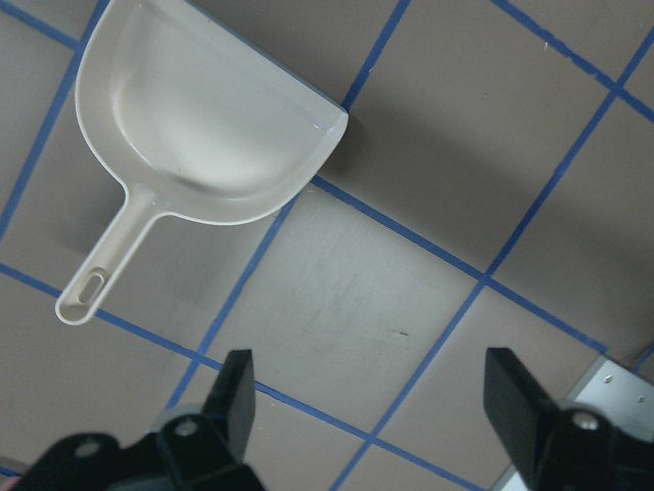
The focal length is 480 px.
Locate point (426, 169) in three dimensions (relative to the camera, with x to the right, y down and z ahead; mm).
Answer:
(95, -79, 498)

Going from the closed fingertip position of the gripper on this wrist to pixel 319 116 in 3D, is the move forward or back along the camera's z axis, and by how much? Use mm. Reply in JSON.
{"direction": "forward", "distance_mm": 310}

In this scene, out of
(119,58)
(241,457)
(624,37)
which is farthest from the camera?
(624,37)

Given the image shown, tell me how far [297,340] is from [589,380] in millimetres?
366

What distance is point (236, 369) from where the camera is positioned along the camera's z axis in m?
0.135

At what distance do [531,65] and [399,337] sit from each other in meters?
0.320

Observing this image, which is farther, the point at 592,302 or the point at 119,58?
the point at 592,302

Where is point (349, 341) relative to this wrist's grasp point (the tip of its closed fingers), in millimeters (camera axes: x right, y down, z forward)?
(5, 71, 386)

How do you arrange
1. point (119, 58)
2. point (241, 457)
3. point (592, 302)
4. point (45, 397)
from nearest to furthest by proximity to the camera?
point (241, 457), point (119, 58), point (45, 397), point (592, 302)

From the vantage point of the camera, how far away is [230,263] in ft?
1.658

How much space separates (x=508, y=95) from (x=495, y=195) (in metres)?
0.103

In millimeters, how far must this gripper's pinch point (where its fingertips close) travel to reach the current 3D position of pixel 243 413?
47

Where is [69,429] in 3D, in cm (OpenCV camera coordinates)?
(-30.2, 20.9, 54.0)

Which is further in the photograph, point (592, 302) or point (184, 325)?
point (592, 302)

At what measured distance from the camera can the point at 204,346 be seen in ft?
1.734

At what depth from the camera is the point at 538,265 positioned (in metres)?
0.542

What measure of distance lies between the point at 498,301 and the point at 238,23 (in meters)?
0.402

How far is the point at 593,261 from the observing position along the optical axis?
548 mm

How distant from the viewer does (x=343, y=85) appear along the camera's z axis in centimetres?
46.8

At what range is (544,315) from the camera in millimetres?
561

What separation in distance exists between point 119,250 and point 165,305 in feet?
0.323

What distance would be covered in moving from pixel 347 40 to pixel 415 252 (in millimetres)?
227

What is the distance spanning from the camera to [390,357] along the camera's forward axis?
556 millimetres

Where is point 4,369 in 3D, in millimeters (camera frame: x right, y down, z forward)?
(-357, 135, 513)

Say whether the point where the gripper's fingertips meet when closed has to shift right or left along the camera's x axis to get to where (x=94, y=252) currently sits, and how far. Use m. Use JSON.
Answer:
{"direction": "left", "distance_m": 0.223}

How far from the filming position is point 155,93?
44.7cm

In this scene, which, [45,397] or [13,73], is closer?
[13,73]
